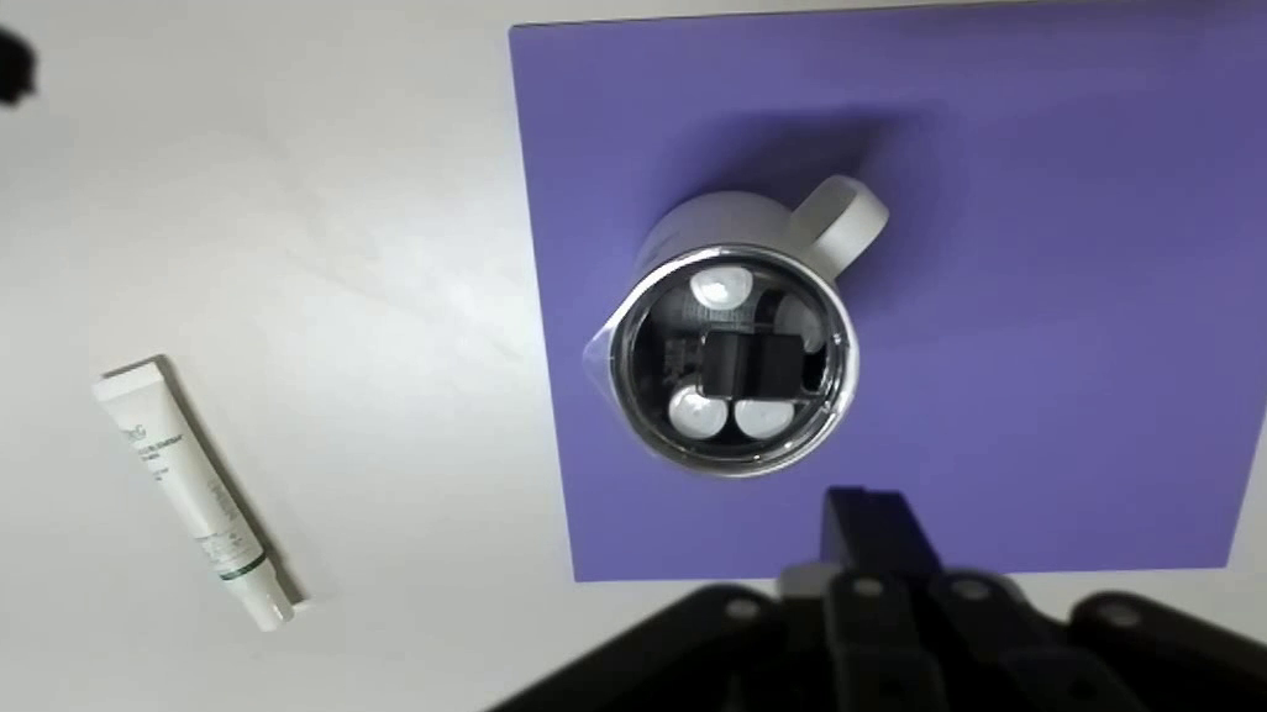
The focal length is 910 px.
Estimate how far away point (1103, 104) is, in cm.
37.0
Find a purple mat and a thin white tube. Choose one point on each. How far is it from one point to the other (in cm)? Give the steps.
Purple mat: at (1084, 283), depth ≈ 40.4 cm
Thin white tube: at (193, 488), depth ≈ 43.5 cm
Offset across the image ≈ 42.5 cm
Depth offset = 43.5 − 40.4 = 3.1 cm
Distance = √(offset across the image² + depth offset²) = √(42.5² + 3.1²) = 42.6 cm
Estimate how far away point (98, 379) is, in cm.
42.7
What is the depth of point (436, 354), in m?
0.422
